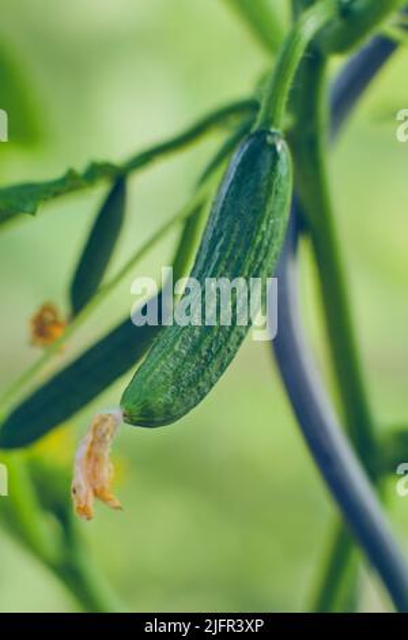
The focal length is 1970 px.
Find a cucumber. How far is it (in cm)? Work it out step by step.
Position in the image: (219, 258)
Opposite edges: (154, 426), (282, 138)
Apparent size = √((282 − 154)² + (426 − 138)²) = 315 px
Physical size ≈ 11.2 cm
Depth = focal length × physical size ÷ apparent size = 1970 × 11.2 ÷ 315 = 70.0 cm
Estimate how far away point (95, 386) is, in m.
0.77
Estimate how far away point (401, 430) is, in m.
0.83
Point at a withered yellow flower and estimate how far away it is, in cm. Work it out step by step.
Position in the image: (95, 466)
Opposite edges: (86, 519), (106, 413)
Apparent size = √((106 − 86)² + (519 − 413)²) = 108 px
Physical size ≈ 3.7 cm
Depth = focal length × physical size ÷ apparent size = 1970 × 3.7 ÷ 108 = 67.5 cm
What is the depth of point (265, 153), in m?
0.71
